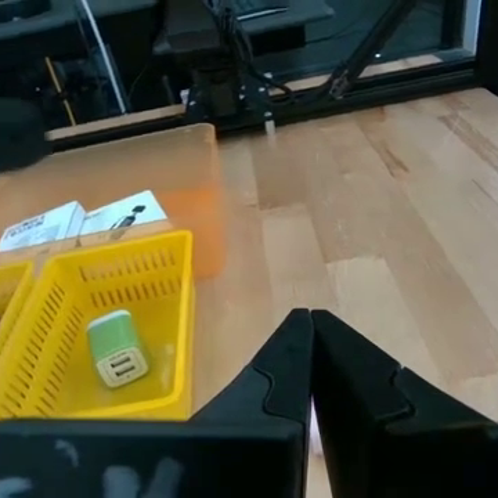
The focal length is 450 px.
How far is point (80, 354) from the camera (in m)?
0.32
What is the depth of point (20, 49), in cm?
83.1
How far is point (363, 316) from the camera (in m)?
0.31
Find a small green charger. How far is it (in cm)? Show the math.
Pixel: (115, 343)
Opposite edges: (103, 315), (129, 383)
Span in pixels = sqrt((129 - 103)^2 + (383 - 315)^2) = 73 px
Physical span: about 4.7 cm
Depth = focal length * physical span / span in pixels = 450 * 4.7 / 73 = 29.0 cm
